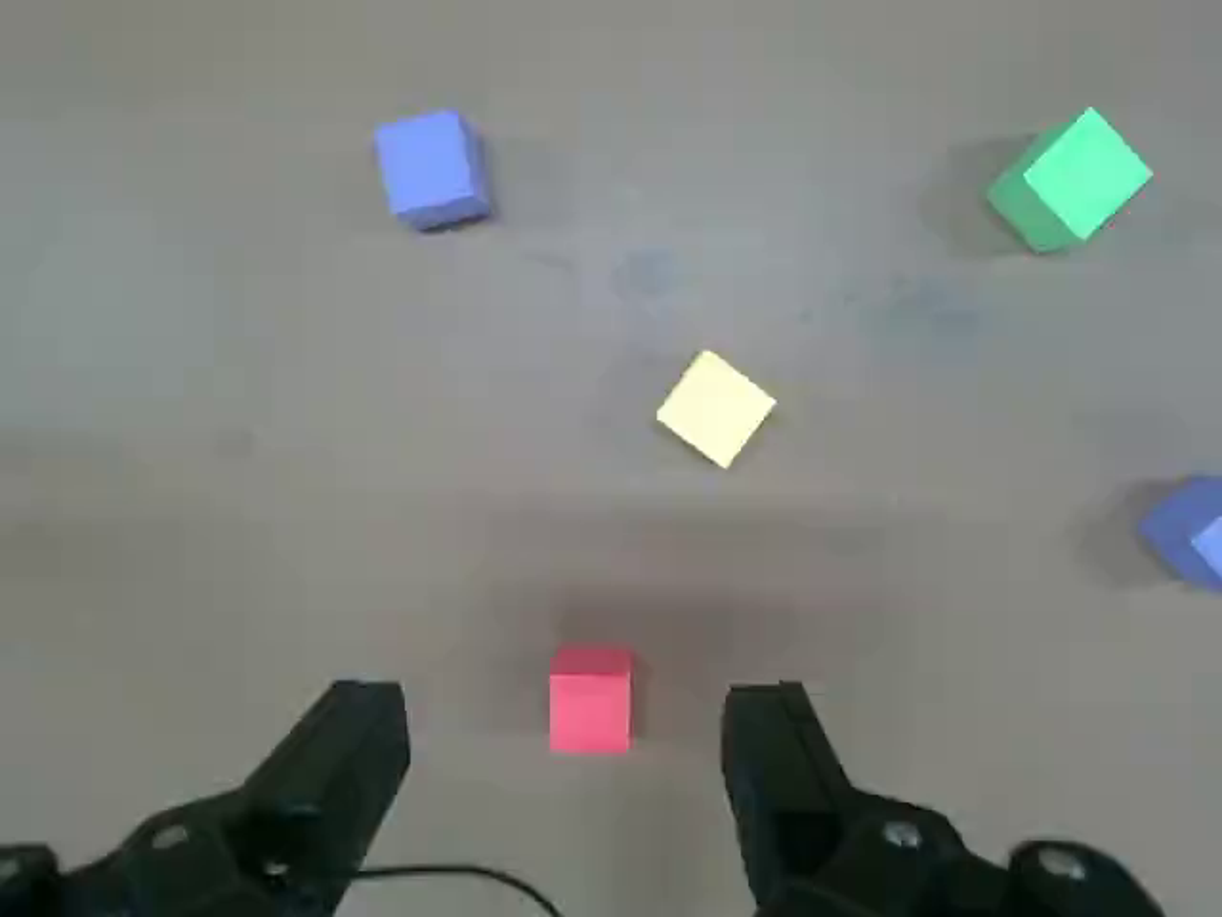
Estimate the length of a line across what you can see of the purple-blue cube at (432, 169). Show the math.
Physical size ~ 7.4 cm
Edge pixels: (420, 115), (446, 224)
Size in the image = sqrt((446 - 420)**2 + (224 - 115)**2) = 112 px
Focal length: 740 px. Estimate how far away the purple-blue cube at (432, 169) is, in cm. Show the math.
Depth = focal length * physical size / size in the image = 740 * 7.4 / 112 = 48.9 cm
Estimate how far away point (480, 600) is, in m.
0.60
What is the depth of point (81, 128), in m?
0.57
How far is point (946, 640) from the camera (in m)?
0.59
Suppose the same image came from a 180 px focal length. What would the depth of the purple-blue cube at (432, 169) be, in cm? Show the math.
Depth = focal length * physical size / size in the image = 180 * 7.4 / 112 = 11.9 cm
